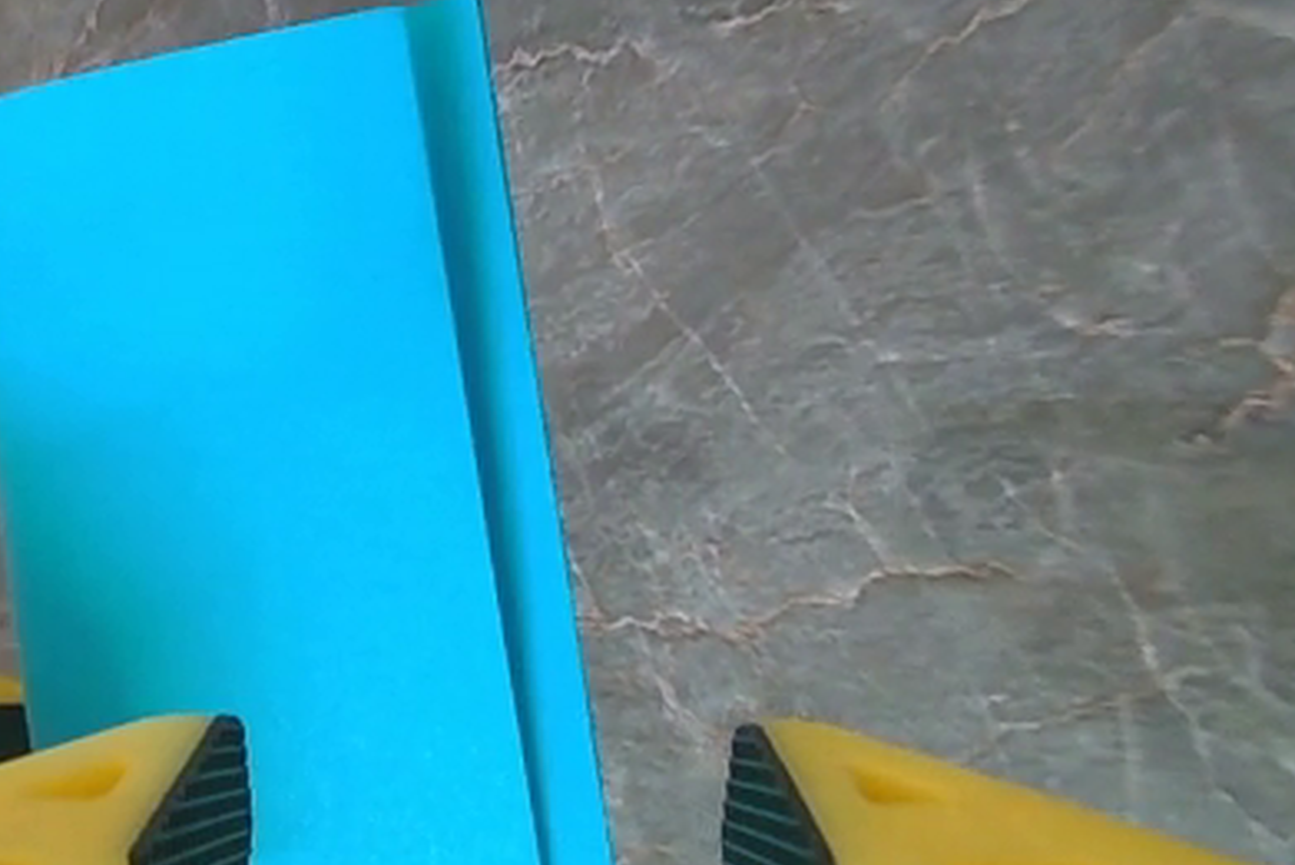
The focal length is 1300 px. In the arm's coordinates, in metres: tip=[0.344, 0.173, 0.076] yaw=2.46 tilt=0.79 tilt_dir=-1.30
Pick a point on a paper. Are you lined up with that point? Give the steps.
Paper: pixel (253, 329)
Where the gripper would land, going straight down: (843, 602)
Offset right in the picture ~ -0.075 m
Offset up in the picture ~ 0.028 m
Picture right, in the arm's axes = (cos(yaw), sin(yaw)) = (cos(2.46), sin(2.46)) = (-0.777, 0.630)
Picture up, in the arm's axes = (-sin(yaw), cos(yaw)) = (-0.630, -0.777)
Move = offset right * picture right + offset up * picture up = -0.075 * (-0.777, 0.630) + 0.028 * (-0.630, -0.777) = (0.041, -0.069) m
New position = tip + move = (0.344, 0.173) + (0.041, -0.069) = (0.385, 0.104) m
Length of the move = sqrt(0.041**2 + (-0.069)**2) = 0.080 m
Lined up (within 0.02 m)? 0.080 >= 0.02, so no
